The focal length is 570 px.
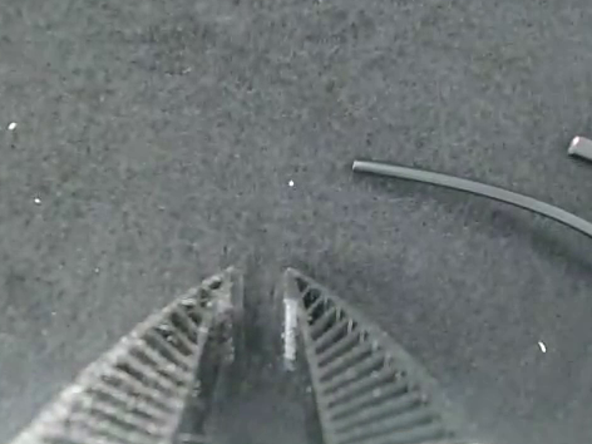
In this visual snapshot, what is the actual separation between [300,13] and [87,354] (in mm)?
95

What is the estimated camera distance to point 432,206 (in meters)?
0.143

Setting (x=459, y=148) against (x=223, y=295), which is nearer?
(x=223, y=295)

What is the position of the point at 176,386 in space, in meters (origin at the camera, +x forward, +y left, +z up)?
(0.095, 0.020, -0.028)

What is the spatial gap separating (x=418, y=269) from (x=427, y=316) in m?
0.012

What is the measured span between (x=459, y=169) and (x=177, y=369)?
0.086 m

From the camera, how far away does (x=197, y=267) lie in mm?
133

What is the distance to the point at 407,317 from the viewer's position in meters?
0.141

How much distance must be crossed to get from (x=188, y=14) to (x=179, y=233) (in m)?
0.053

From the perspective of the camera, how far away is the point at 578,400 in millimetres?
147

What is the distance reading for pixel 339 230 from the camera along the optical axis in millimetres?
139

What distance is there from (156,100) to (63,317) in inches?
2.13

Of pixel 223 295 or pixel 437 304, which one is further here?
pixel 437 304

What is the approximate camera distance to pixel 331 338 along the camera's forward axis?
10.9 cm

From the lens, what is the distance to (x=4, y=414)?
0.126 metres

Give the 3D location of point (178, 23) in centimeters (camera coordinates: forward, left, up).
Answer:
(13.5, 2.8, 4.7)

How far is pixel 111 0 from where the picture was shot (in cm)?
13.3

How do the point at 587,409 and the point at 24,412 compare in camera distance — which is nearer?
the point at 24,412

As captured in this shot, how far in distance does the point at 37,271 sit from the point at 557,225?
12.7 centimetres

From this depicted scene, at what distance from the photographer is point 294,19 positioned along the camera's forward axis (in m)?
0.139

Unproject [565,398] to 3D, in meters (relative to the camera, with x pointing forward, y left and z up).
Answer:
(0.146, -0.068, -0.044)
